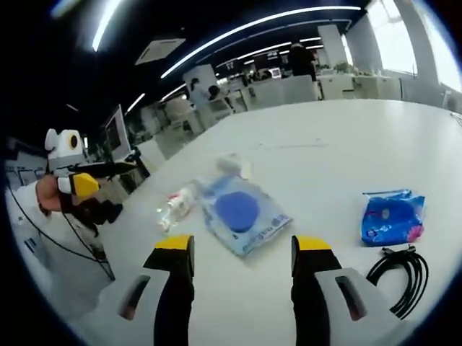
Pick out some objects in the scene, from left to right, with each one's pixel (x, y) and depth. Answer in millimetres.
1. computer monitor: [118, 141], 608 mm
2. clear plastic bottle: [177, 205], 317 mm
3. blue plastic packet: [243, 217], 269 mm
4. computer monitor: [276, 72], 2784 mm

